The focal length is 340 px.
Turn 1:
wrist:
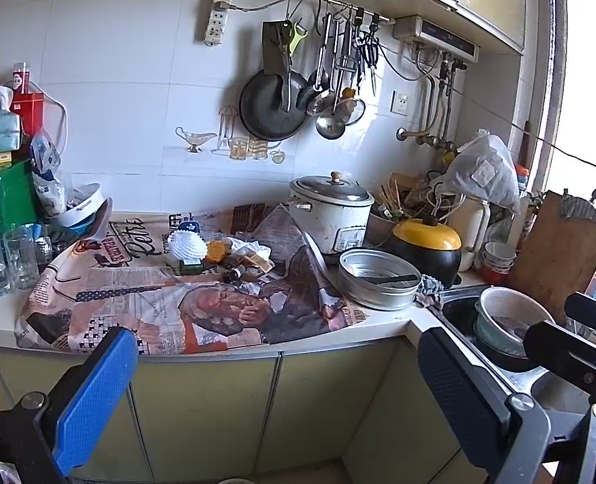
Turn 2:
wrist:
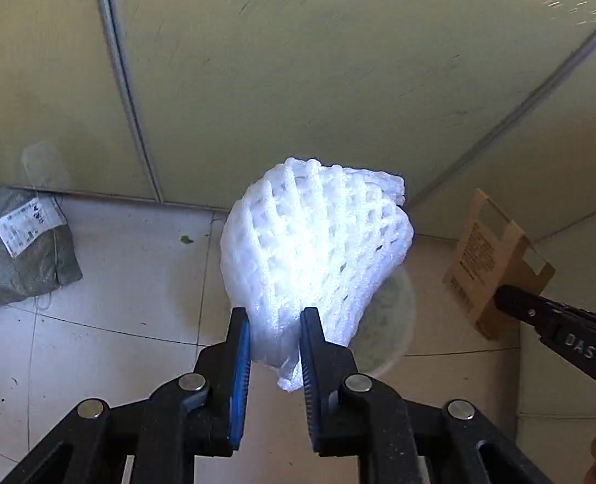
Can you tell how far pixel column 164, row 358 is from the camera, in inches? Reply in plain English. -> The z-distance from the camera to pixel column 164, row 358 is 17.8 inches.
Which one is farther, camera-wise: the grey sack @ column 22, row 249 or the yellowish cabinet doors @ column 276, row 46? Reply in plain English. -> Between the grey sack @ column 22, row 249 and the yellowish cabinet doors @ column 276, row 46, the greater distance from the camera belongs to the grey sack.
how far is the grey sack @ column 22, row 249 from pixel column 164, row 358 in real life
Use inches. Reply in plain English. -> The distance separating pixel column 164, row 358 and the grey sack @ column 22, row 249 is roughly 11.5 inches.
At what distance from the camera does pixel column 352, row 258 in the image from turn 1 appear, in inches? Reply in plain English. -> From where the picture was taken, pixel column 352, row 258 in the image from turn 1 is about 37.8 inches away.
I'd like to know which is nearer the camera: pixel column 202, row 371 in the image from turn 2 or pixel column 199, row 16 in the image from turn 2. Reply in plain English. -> Between pixel column 202, row 371 in the image from turn 2 and pixel column 199, row 16 in the image from turn 2, the lens is nearest to pixel column 202, row 371 in the image from turn 2.
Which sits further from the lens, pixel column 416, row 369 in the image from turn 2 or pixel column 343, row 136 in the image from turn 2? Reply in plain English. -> For pixel column 343, row 136 in the image from turn 2 versus pixel column 416, row 369 in the image from turn 2, the deeper object is pixel column 416, row 369 in the image from turn 2.
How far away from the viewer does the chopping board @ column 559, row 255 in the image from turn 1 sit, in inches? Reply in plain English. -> From the lens, the chopping board @ column 559, row 255 in the image from turn 1 is about 33.5 inches away.
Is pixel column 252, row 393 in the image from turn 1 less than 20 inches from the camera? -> No.
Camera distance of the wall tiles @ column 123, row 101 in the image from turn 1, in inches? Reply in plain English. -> The camera sees the wall tiles @ column 123, row 101 in the image from turn 1 at a depth of 33.7 inches.
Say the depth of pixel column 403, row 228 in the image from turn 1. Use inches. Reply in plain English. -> The distance from the camera to pixel column 403, row 228 in the image from turn 1 is 39.6 inches.
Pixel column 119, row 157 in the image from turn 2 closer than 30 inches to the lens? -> Yes.
